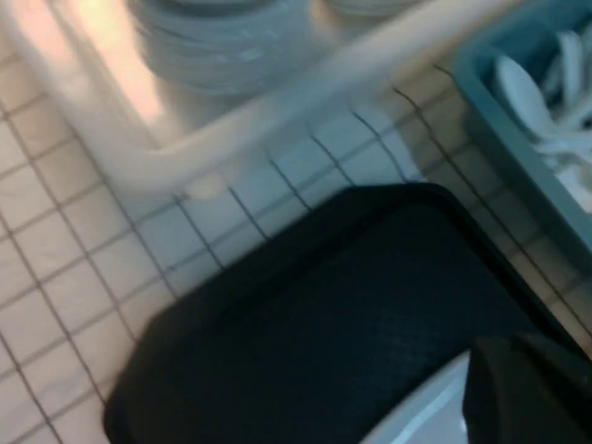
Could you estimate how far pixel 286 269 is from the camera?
40.5 centimetres

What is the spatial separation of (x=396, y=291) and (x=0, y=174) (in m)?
0.322

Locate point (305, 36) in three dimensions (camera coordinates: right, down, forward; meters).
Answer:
(0.008, -0.155, 0.473)

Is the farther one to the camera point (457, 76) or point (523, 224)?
point (523, 224)

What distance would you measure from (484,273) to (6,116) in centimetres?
39.9

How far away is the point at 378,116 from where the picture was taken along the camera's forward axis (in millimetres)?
453

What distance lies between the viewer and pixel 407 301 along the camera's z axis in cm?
41.8

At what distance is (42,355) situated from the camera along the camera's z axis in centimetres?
40.8

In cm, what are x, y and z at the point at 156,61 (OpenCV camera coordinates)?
(-9.8, -11.2, 39.8)

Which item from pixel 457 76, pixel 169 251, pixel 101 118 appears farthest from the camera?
pixel 169 251

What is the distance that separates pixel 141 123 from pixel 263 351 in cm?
20.6

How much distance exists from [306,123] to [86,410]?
265mm

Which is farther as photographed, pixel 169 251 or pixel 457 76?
pixel 169 251

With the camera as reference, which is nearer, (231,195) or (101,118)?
(101,118)

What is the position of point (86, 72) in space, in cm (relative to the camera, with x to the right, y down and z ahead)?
(-11.8, -8.4, 32.0)

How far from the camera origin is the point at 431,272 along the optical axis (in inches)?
16.74

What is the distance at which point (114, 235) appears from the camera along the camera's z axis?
43.1 cm

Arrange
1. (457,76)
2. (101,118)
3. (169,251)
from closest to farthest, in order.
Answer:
(101,118) → (457,76) → (169,251)

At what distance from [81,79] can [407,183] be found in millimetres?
241

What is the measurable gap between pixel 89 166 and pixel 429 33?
0.909 ft

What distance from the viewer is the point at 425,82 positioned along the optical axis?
0.460 meters

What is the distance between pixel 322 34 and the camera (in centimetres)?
47.3

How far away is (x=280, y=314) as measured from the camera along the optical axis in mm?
415
